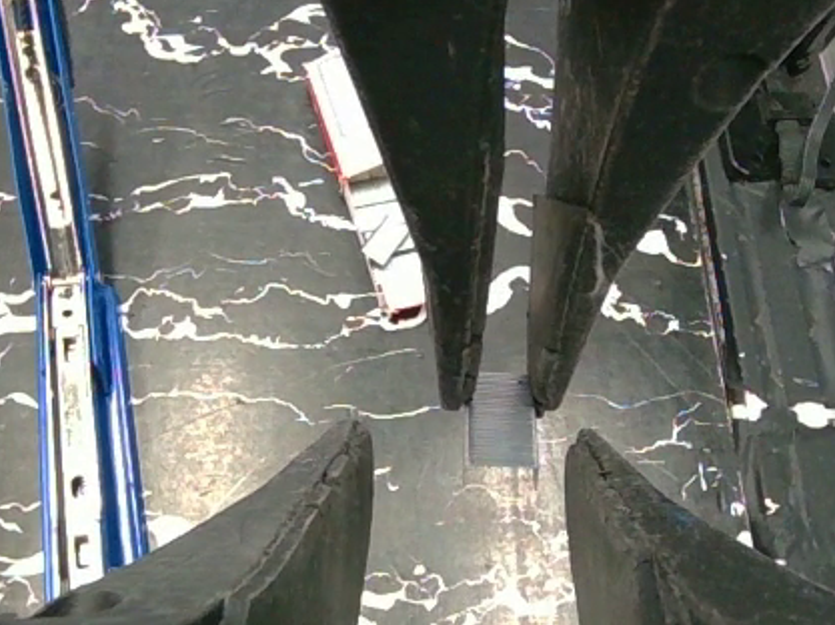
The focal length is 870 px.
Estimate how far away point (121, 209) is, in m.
0.388
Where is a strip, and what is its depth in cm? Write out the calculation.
Position in the image: (503, 421)
Opposite edges: (467, 421), (535, 421)
Size in the image = 535 - 467 = 68 px
Actual size ~ 1.3 cm
Distance = focal length * actual size / size in the image = 870 * 1.3 / 68 = 16.6 cm
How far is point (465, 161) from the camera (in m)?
0.109
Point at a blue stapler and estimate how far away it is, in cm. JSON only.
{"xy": [55, 249], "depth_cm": 34.1}
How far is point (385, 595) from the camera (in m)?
0.340
